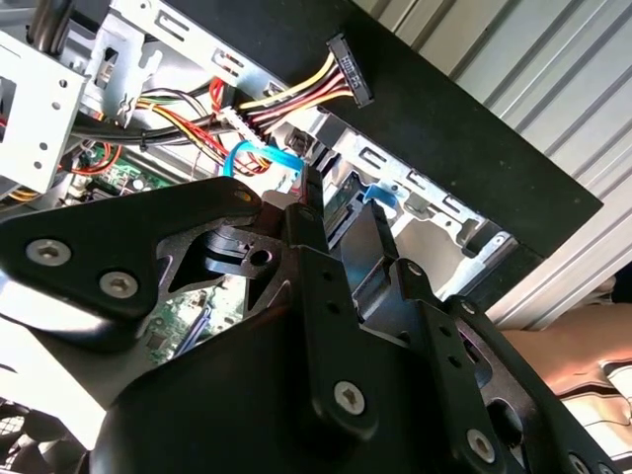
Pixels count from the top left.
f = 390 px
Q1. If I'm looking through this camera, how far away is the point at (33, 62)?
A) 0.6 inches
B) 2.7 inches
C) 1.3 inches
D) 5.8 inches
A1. D)

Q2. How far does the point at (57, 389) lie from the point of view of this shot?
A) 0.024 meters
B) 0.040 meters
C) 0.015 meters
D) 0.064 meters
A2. D)

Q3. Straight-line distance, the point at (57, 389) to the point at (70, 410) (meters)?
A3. 0.004 meters

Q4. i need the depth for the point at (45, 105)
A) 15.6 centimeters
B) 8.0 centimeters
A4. A)

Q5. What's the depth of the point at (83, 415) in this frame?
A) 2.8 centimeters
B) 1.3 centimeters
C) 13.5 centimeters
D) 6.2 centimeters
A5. D)

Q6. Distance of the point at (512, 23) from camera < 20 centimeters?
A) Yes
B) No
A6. B)

